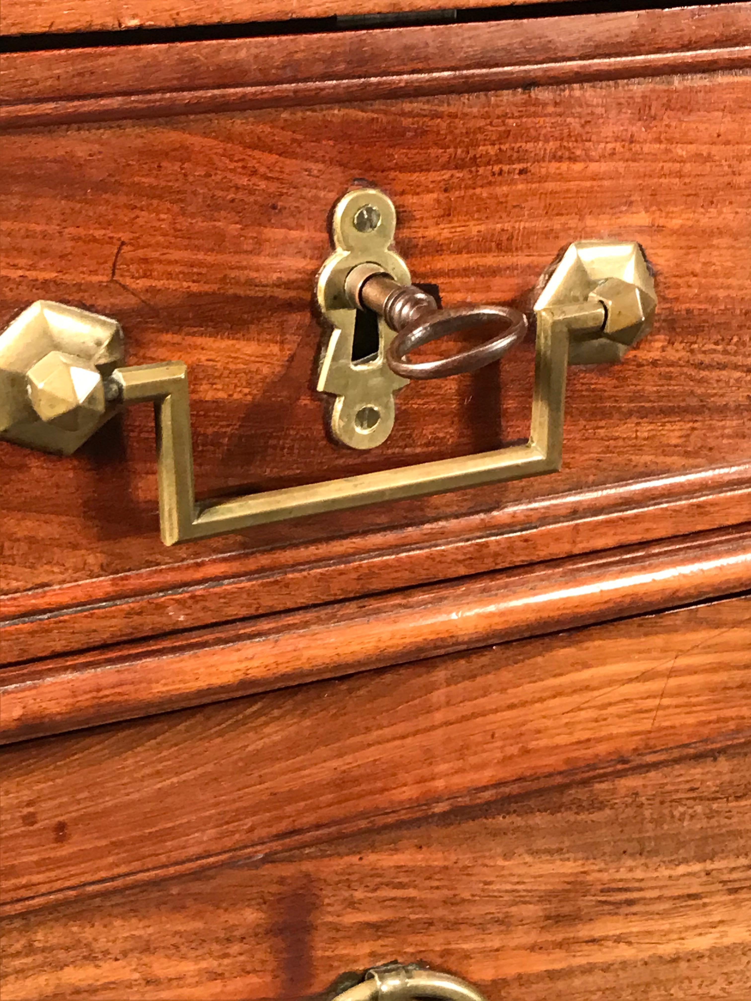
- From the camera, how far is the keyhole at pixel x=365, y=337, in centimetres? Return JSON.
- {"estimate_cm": 42.0}
